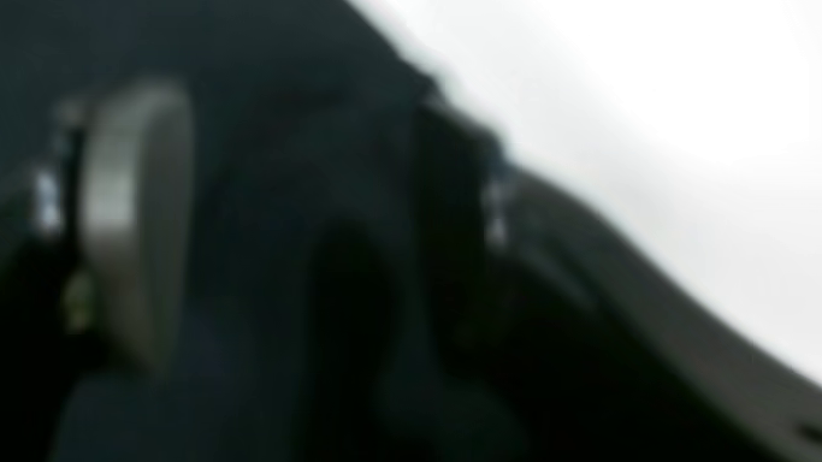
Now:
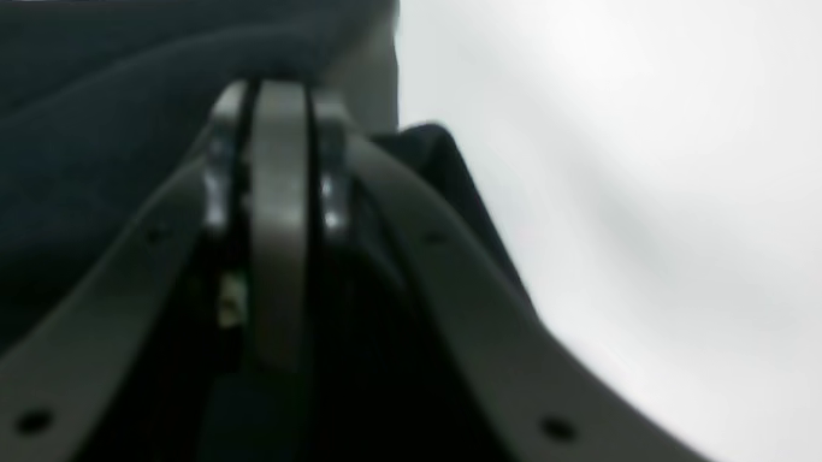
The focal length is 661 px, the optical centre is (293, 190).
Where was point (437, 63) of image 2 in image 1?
[600, 154]
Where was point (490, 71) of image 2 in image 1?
[658, 161]
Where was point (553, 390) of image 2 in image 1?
on the gripper
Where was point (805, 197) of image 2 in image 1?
out of view
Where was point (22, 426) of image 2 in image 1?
on the gripper
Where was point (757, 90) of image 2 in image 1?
out of view
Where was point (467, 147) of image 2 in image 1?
[636, 239]
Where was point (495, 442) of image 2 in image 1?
on the gripper
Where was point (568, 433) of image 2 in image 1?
on the gripper
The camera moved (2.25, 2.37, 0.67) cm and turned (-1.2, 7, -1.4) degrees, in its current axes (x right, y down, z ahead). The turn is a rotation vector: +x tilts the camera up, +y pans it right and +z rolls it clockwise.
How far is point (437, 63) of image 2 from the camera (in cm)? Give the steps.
Match in image 1: (600, 154)
Lens distortion: small
Without the rotation = (600, 154) rotated by (1.2, -7, 1.4) degrees = (508, 148)
Disparity in y = 148 − 63 = 85 px
Pixels from centre = 148 − 190 = -42 px
Depth = (focal length × move down − pixels from centre × move ahead) / disparity = (661 × 2.37 − (-42) × 0.67) / 85 = (1566.57 − (-28.14)) / 85 = 1594.71 / 85 = 18.8 cm
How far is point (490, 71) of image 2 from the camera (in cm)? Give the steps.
Match in image 1: (658, 161)
Lens distortion: small
Without the rotation = (658, 161) rotated by (1.2, -7, 1.4) degrees = (560, 157)
Disparity in y = 157 − 71 = 86 px
Pixels from centre = 157 − 190 = -33 px
Depth = (focal length × move down − pixels from centre × move ahead) / disparity = (661 × 2.37 − (-33) × 0.67) / 86 = (1566.57 − (-22.11)) / 86 = 1588.68 / 86 = 18.5 cm
